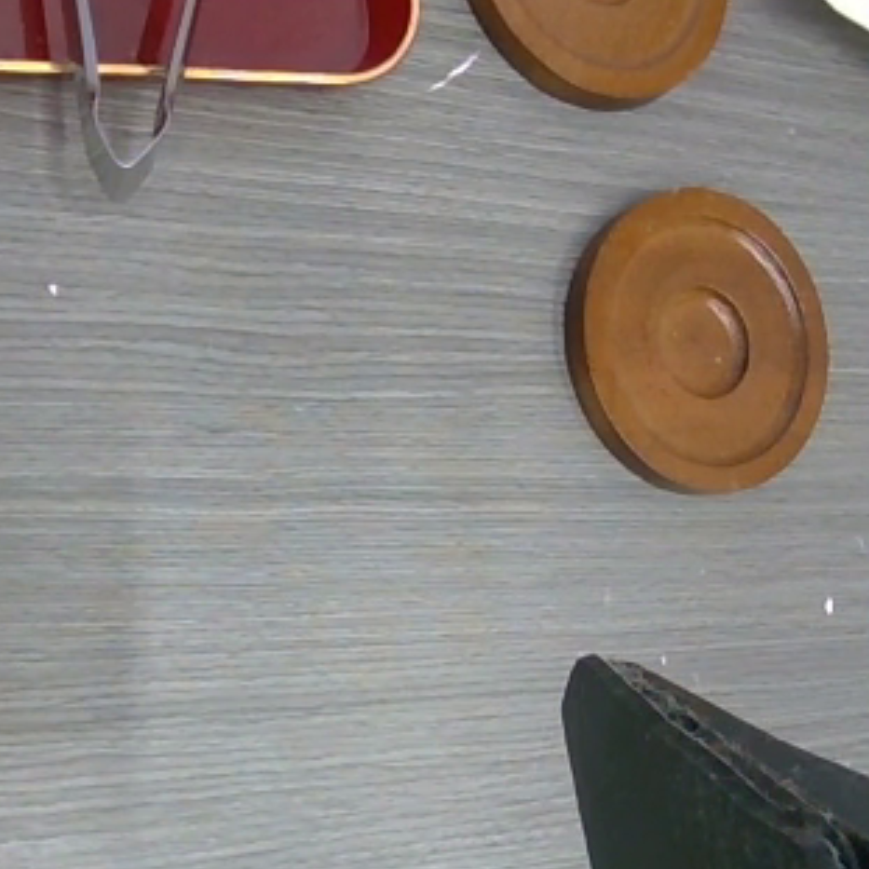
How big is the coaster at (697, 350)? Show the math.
Actual size ~ 10.5 cm
Edges: (672, 195), (721, 490)
Apparent size = sqrt((721 - 672)**2 + (490 - 195)**2) = 299 px
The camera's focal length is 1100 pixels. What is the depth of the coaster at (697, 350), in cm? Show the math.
Distance from the camera = focal length * actual size / apparent size = 1100 * 10.5 / 299 = 38.6 cm
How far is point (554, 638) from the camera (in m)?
0.368
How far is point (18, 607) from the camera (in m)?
0.306
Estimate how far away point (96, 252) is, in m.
0.320
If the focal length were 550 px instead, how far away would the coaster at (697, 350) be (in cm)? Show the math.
Distance from the camera = focal length * actual size / apparent size = 550 * 10.5 / 299 = 19.3 cm
